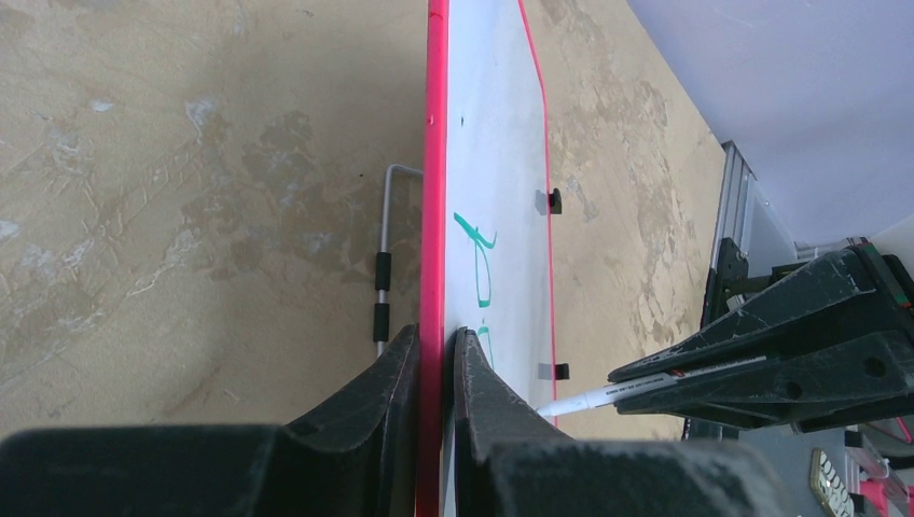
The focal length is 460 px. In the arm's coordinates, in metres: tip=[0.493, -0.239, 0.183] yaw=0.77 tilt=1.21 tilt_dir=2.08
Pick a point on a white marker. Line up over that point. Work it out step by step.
White marker: pixel (617, 392)
Where the gripper would land: (292, 366)
Offset right in the picture ≈ 0.135 m
Offset up in the picture ≈ -0.015 m
Picture right, in the arm's axes = (cos(yaw), sin(yaw)) = (cos(0.77), sin(0.77)) = (0.718, 0.696)
Picture up, in the arm's axes = (-sin(yaw), cos(yaw)) = (-0.696, 0.718)
Move = offset right × picture right + offset up × picture up = 0.135 × (0.718, 0.696) + (-0.015) × (-0.696, 0.718) = (0.107, 0.083) m
New position = tip + move = (0.493, -0.239) + (0.107, 0.083) = (0.600, -0.156) m
Length of the move = √(0.107² + 0.083²) = 0.135 m
Lined up already (within 0.02 m)? 0.135 ≥ 0.02, so no
